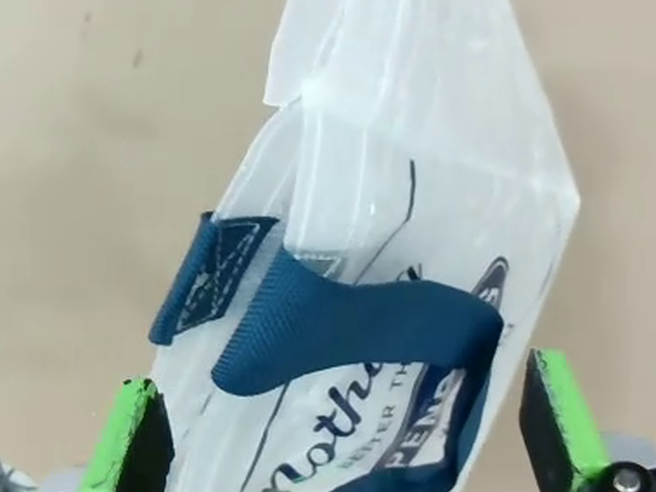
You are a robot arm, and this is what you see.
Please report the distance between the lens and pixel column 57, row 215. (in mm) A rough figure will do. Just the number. 516
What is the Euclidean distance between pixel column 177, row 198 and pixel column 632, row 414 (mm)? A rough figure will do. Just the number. 366
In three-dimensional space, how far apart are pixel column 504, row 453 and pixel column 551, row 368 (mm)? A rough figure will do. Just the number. 305
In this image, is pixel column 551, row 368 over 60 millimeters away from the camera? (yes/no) yes
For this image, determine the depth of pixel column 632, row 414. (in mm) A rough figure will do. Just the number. 376
